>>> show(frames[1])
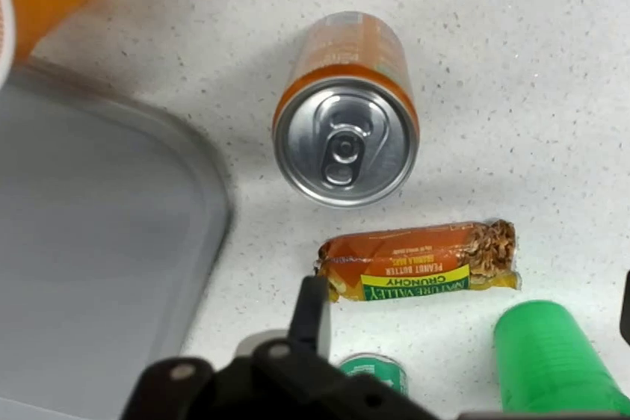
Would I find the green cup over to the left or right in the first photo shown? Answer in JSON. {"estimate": "right"}
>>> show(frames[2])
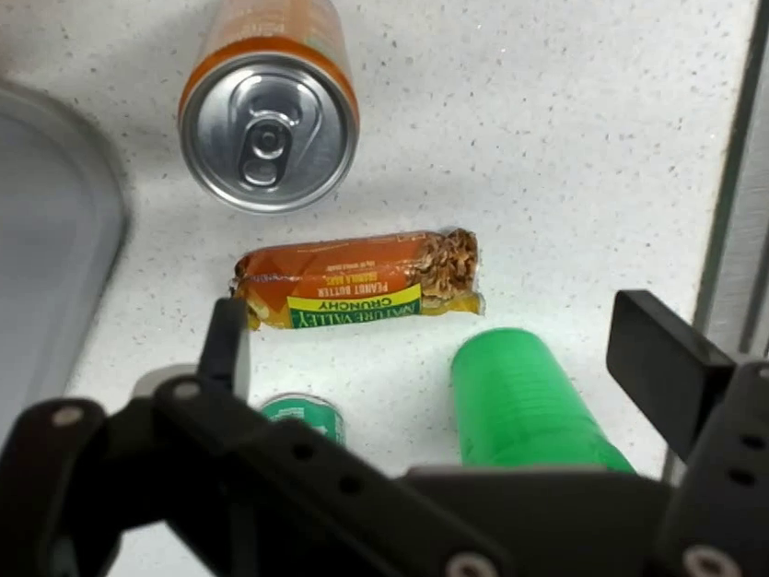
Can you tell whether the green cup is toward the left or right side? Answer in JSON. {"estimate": "right"}
